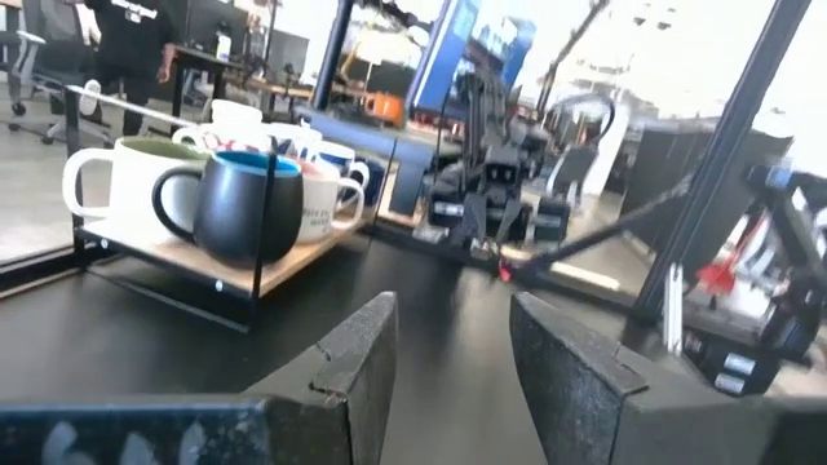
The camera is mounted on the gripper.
- Q: lateral offset of the group at 246,194 from the end effector's fingertips.
1: left 16.4 cm
2: right 16.4 cm
- 1
- Along the approach direction, how far must the gripper still advance to reach the group at 246,194?
1: 55.0 cm
2: 114.0 cm
3: 236.1 cm
4: 26.6 cm
- 4
